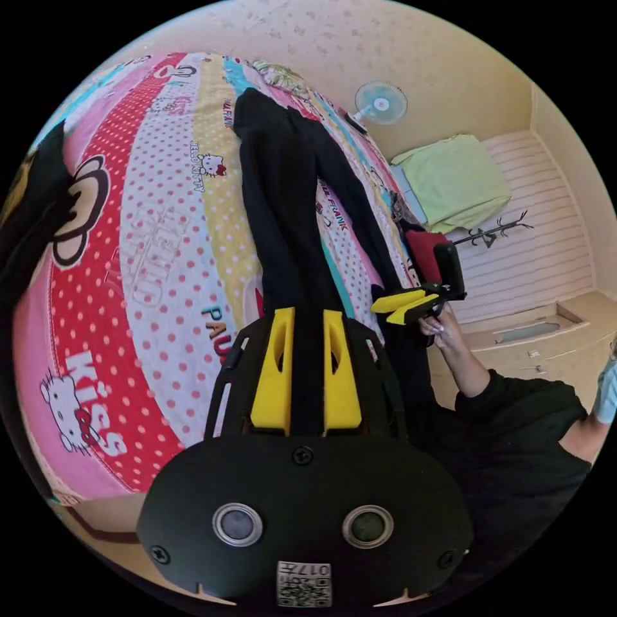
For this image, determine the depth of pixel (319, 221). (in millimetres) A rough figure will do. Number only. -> 405
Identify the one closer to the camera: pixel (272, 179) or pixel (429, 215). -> pixel (272, 179)
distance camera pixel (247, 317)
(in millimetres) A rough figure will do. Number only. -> 241
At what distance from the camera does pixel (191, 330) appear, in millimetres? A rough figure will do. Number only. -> 191
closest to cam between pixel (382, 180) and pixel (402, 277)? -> pixel (402, 277)
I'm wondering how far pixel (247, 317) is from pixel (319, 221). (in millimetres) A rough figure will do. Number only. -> 304
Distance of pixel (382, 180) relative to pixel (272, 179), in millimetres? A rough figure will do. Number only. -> 965
